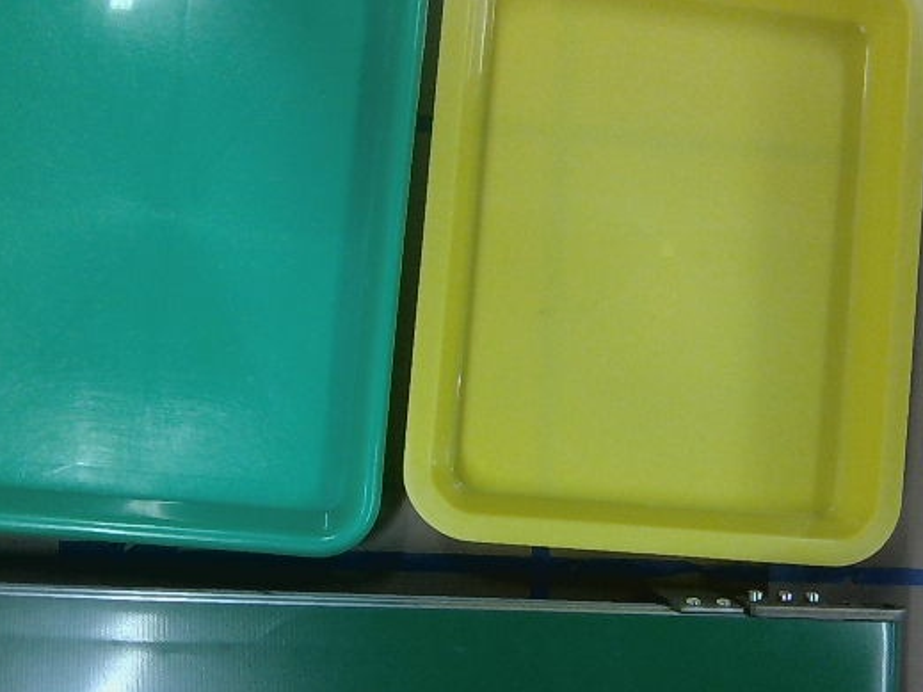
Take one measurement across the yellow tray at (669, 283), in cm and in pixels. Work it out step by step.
Real span ≈ 26.2 cm
Edge pixels: (424, 250), (915, 285)
Span in pixels = √((915 - 424)² + (285 - 250)²) = 492 px
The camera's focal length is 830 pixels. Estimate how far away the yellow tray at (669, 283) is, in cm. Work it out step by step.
Distance from the camera = focal length · real span / span in pixels = 830 · 26.2 / 492 = 44.2 cm
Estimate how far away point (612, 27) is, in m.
0.458
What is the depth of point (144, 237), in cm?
42.9
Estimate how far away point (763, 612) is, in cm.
39.1
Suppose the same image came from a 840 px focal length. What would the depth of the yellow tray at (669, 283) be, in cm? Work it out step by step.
Distance from the camera = focal length · real span / span in pixels = 840 · 26.2 / 492 = 44.7 cm
